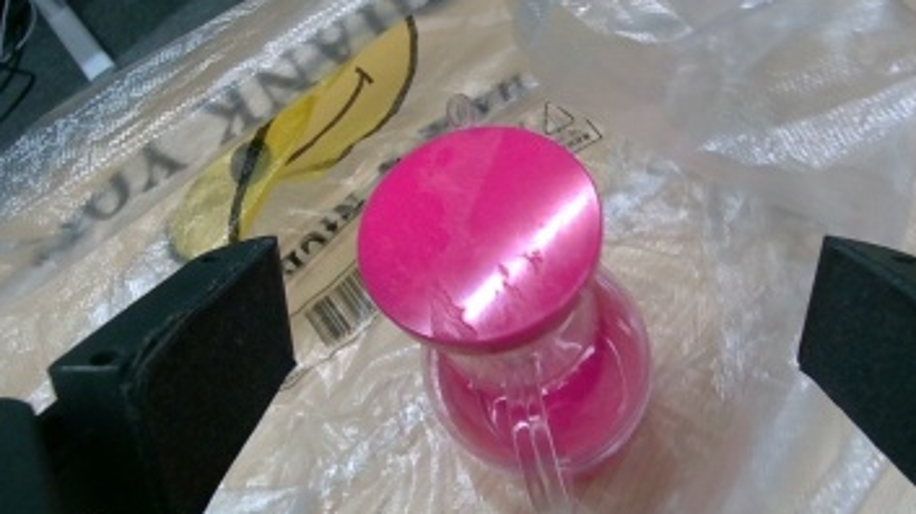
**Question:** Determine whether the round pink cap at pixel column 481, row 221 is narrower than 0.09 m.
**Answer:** Yes

